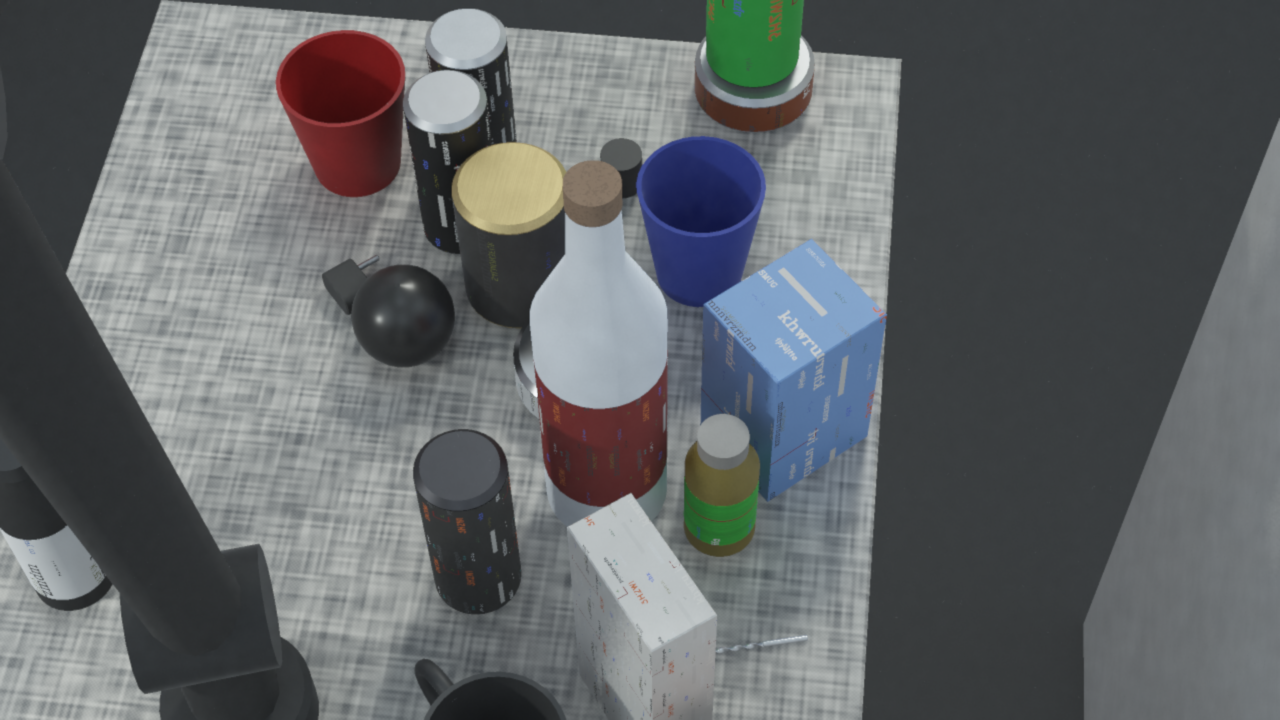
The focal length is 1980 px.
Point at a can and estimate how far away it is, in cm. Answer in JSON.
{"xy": [509, 227], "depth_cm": 122.6}
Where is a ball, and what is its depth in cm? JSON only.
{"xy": [403, 315], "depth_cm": 124.9}
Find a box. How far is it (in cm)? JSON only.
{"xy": [793, 363], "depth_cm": 113.4}
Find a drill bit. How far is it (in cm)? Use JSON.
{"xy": [764, 643], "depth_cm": 118.1}
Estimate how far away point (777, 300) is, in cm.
115.9
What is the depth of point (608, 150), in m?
1.361
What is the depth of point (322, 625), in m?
1.195
